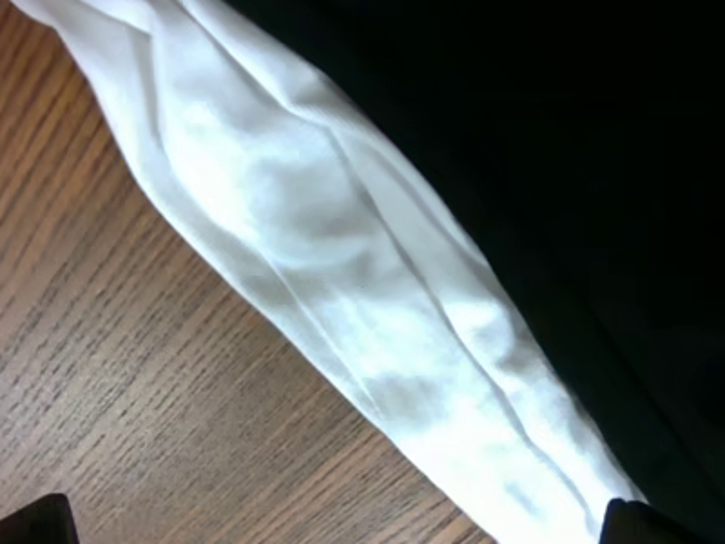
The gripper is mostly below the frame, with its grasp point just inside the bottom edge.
Which direction and how far sideways to align the fingertips with the white garment located at x=274, y=176?
=> It comes to 1.6 cm left.
I'm aiming for the black fabric located at x=669, y=140: left or right from here?
=> Right, I think.
how far ahead of the gripper tips is the white garment located at x=274, y=176 along its axis
=> About 5.0 cm.
Tell me whether the jaws would still fall short of the black fabric located at x=669, y=140 once pushed 10 cm along their axis. Return a boolean.
=> False
